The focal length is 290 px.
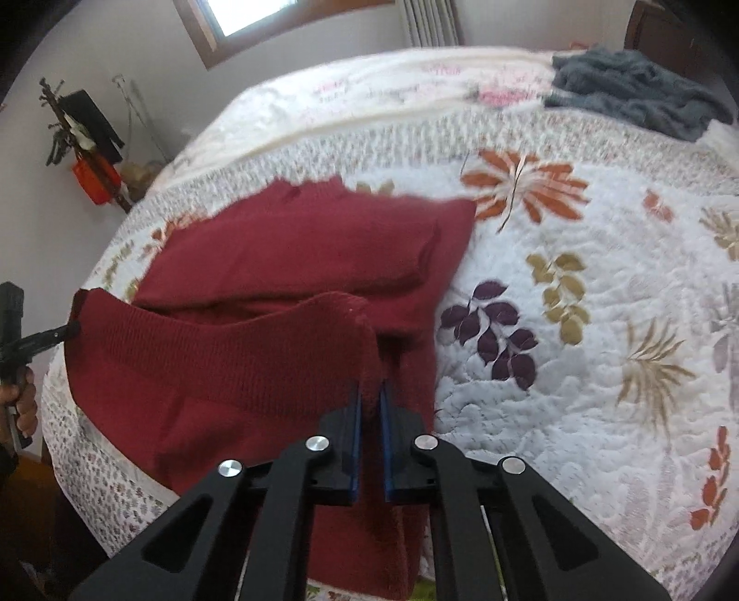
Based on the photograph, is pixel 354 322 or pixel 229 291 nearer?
pixel 354 322

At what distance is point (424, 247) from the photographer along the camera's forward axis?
0.241m

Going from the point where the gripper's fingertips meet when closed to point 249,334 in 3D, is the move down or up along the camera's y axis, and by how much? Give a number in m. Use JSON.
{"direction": "up", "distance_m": 0.026}

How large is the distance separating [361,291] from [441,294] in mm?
66

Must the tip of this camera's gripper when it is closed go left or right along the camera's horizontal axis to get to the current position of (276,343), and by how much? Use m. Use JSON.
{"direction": "left", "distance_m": 0.051}

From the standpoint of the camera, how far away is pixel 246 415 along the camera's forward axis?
156 mm

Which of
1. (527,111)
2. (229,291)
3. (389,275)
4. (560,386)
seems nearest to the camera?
(560,386)

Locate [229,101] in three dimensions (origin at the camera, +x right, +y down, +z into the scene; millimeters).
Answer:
(-1059, -1638, 1523)

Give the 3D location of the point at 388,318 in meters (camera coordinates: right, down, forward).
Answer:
(0.014, 0.002, 0.208)

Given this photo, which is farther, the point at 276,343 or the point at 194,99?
the point at 194,99

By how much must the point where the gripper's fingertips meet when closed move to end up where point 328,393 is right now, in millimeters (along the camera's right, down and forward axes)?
(-22, 3, 15)

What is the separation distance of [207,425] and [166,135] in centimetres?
293.8

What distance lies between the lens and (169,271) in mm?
348

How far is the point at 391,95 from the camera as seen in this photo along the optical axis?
554 mm

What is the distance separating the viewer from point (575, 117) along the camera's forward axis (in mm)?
296

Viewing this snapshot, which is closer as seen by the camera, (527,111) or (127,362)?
(127,362)

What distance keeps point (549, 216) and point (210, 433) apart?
1.109 ft

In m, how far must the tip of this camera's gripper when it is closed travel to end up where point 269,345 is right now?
0.063

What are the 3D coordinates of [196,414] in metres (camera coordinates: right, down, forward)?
(-0.116, 0.066, 0.159)

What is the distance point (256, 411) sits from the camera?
156 mm

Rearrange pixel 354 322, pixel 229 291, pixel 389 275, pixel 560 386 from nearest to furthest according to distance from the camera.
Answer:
pixel 354 322 < pixel 560 386 < pixel 389 275 < pixel 229 291

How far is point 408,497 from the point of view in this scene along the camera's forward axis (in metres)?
0.064

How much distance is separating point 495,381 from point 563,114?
480 millimetres

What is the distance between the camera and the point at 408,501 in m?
0.064

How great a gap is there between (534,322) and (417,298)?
92 mm

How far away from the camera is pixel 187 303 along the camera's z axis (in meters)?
0.292

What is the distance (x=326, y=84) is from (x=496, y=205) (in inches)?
35.17
